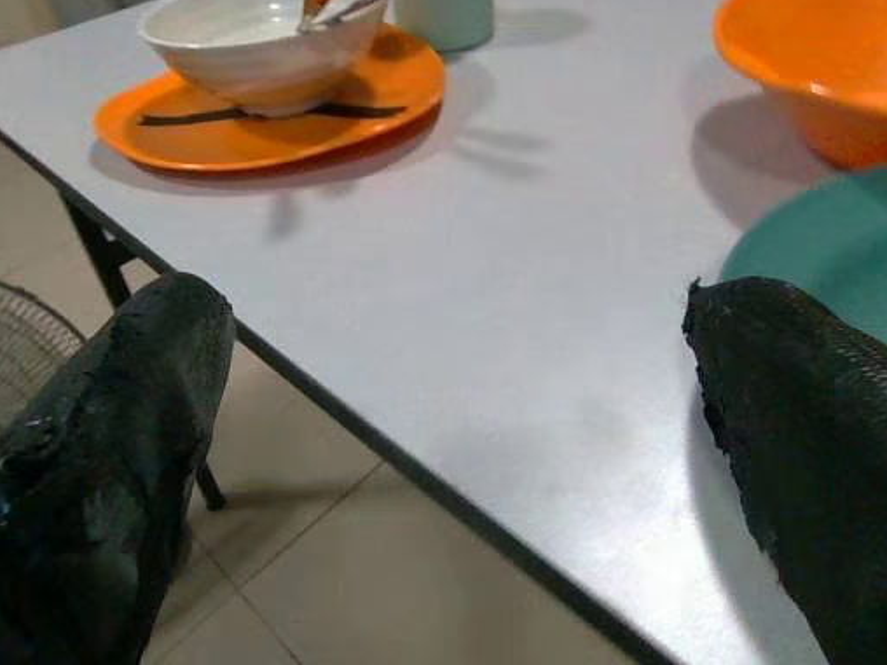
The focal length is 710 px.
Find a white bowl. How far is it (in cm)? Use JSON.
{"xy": [247, 61], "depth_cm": 39.1}
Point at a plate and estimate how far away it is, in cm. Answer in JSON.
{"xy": [402, 72], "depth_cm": 46.8}
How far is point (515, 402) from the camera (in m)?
0.25
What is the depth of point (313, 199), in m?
0.38
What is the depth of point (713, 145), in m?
0.37
